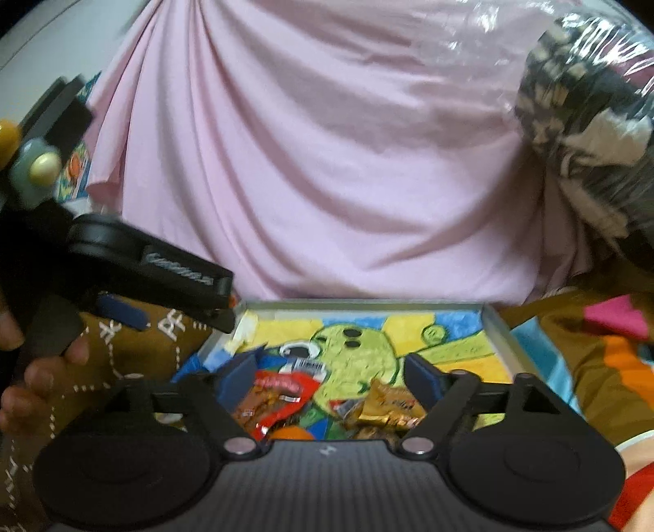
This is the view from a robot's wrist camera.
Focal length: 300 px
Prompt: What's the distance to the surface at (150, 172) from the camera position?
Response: In camera coordinates, the surface at (150, 172) has a depth of 17.0 in.

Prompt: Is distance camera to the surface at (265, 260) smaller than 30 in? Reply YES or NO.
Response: YES

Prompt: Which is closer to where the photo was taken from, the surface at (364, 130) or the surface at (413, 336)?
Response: Of the two, the surface at (364, 130) and the surface at (413, 336), the one nearest the camera is the surface at (413, 336).

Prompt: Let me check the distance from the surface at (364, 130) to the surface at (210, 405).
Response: distance from the surface at (364, 130) to the surface at (210, 405) is roughly 18.4 in

